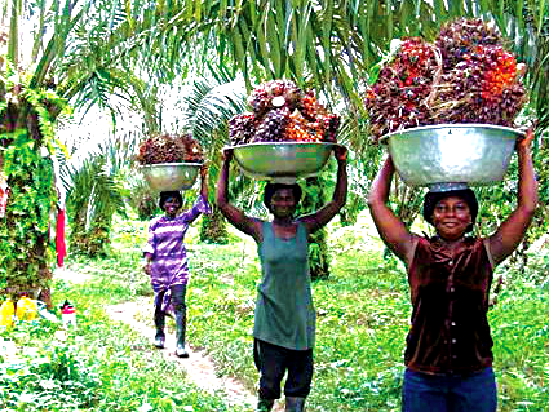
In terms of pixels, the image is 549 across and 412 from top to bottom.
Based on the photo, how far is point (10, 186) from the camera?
706 cm

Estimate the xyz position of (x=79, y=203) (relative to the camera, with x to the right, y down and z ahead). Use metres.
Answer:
(-4.03, -0.05, 14.76)

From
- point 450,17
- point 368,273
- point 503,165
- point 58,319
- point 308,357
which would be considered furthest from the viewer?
point 368,273

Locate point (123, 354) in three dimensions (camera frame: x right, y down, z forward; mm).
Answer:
(-1333, 1310, 6307)

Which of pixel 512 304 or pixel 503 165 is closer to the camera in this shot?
pixel 503 165

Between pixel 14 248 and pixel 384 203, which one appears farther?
pixel 14 248

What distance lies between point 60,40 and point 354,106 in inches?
76.6

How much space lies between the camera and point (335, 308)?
8.68 metres

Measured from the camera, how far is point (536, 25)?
4.21m

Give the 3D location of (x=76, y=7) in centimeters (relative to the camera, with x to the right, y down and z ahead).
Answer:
(-171, -172, 615)

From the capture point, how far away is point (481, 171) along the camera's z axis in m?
2.41

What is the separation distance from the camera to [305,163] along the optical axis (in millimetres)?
3528

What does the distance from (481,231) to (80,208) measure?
11202mm

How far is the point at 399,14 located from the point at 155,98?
473 cm

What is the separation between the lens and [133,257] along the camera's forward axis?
16.9m

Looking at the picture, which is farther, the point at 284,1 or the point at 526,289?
the point at 526,289

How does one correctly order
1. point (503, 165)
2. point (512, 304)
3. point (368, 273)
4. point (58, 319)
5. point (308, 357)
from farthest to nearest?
point (368, 273) > point (512, 304) > point (58, 319) > point (308, 357) > point (503, 165)

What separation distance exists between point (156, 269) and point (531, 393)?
357 cm

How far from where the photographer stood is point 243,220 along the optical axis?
4.05 meters

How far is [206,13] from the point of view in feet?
12.1

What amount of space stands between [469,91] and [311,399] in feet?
10.5

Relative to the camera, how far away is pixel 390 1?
118 inches

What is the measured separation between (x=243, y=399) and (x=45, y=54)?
12.0 feet
